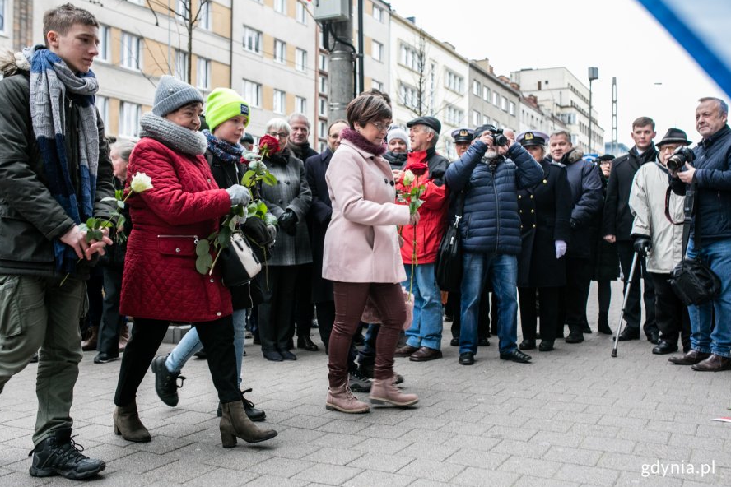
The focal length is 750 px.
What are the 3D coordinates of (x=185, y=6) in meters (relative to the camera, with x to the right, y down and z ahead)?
(-3.56, -4.68, 14.85)

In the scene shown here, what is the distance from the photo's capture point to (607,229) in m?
9.09

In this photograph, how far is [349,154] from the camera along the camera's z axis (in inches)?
198

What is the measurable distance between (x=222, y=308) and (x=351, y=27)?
6.21 m

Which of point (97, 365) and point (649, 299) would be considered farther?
point (649, 299)

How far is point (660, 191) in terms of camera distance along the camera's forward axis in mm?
8134

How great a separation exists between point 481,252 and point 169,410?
329 cm

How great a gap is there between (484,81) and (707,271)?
225 ft

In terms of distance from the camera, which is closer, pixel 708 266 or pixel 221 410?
pixel 221 410

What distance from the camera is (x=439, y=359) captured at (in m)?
7.26

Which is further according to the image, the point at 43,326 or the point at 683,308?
the point at 683,308

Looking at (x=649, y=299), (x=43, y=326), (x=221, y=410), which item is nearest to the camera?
(x=43, y=326)

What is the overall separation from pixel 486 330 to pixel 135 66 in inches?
1154

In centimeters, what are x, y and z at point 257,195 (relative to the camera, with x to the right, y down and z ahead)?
(-74, -33, 510)

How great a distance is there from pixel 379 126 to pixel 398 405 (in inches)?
75.6

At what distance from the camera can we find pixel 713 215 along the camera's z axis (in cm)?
664

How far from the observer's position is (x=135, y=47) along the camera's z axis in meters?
34.2

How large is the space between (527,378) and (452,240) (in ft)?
4.78

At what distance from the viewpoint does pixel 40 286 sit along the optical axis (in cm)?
365

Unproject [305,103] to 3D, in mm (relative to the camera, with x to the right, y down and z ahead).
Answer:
(-3749, -8817, 47143)

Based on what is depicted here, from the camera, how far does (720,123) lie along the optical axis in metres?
6.71

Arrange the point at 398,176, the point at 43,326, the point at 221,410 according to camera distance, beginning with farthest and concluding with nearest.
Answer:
1. the point at 398,176
2. the point at 221,410
3. the point at 43,326

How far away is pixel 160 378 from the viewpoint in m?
4.76
